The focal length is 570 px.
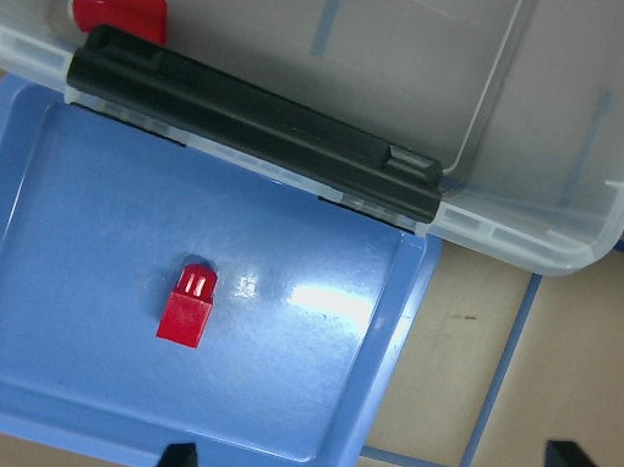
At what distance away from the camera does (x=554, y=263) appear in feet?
0.957

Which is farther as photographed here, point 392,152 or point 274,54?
point 274,54

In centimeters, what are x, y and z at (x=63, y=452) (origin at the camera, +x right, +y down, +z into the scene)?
(-19.3, 17.1, 44.3)

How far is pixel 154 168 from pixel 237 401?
0.194 metres

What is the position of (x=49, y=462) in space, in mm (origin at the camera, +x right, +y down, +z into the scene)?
(-204, 178, 443)

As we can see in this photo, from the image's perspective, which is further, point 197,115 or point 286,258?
point 286,258

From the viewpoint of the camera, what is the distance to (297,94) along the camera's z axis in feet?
1.398

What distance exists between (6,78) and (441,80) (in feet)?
1.003

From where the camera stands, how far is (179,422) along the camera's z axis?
450mm

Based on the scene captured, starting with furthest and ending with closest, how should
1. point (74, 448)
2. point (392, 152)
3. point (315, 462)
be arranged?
1. point (315, 462)
2. point (74, 448)
3. point (392, 152)

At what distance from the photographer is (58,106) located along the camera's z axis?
40.7cm

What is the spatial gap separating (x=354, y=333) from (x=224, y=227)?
5.30 inches

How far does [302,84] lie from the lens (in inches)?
16.75

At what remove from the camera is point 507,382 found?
48.5 cm

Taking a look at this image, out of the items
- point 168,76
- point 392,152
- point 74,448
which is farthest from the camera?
point 74,448

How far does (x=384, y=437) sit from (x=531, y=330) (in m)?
0.156

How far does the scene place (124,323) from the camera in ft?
1.424

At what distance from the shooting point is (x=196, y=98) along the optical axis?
10.07 inches

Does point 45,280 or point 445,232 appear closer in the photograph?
point 445,232

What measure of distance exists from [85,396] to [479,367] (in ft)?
1.051

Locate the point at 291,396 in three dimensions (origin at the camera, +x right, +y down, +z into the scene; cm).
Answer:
(-1.6, 13.3, 45.9)

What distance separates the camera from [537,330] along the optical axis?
1.580 feet

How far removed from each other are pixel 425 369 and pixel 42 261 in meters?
0.312
